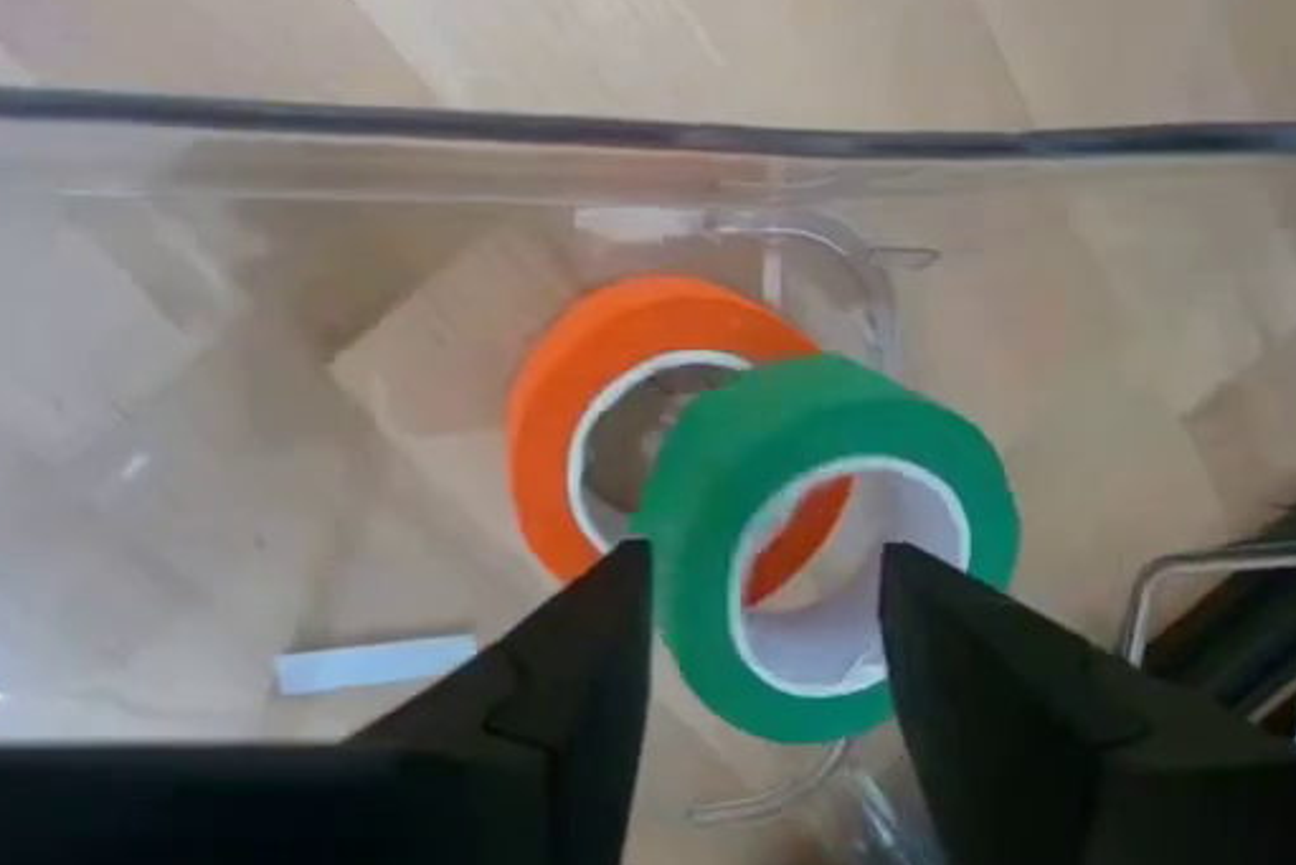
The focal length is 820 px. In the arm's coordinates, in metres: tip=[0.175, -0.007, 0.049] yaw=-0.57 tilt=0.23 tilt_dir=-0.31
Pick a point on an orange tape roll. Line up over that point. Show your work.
Orange tape roll: at (653, 325)
Where the gripper would land: (676, 435)
Offset right in the picture ≈ -0.008 m
Offset up in the picture ≈ 0.027 m
Picture right, in the arm's axes = (cos(yaw), sin(yaw)) = (cos(-0.57), sin(-0.57)) = (0.842, -0.540)
Picture up, in the arm's axes = (-sin(yaw), cos(yaw)) = (0.540, 0.842)
Move = offset right * picture right + offset up * picture up = -0.008 * (0.842, -0.540) + 0.027 * (0.540, 0.842) = (0.008, 0.027) m
Target = tip + move = (0.175, -0.007) + (0.008, 0.027) = (0.183, 0.020) m
Distance to move = sqrt(0.008^2 + 0.027^2) = 0.028 m
Lined up already (within 0.02 m)? 0.028 >= 0.02, so no
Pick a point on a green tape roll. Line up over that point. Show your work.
Green tape roll: at (815, 419)
Where the gripper would land: (676, 435)
Offset right in the picture ≈ 0.008 m
Offset up in the picture ≈ 0.019 m
Picture right, in the arm's axes = (cos(yaw), sin(yaw)) = (cos(-0.57), sin(-0.57)) = (0.842, -0.540)
Picture up, in the arm's axes = (-sin(yaw), cos(yaw)) = (0.540, 0.842)
Move = offset right * picture right + offset up * picture up = 0.008 * (0.842, -0.540) + 0.019 * (0.540, 0.842) = (0.017, 0.012) m
Target = tip + move = (0.175, -0.007) + (0.017, 0.012) = (0.192, 0.005) m
Distance to move = sqrt(0.017^2 + 0.012^2) = 0.021 m
Lined up already (within 0.02 m)? 0.021 >= 0.02, so no
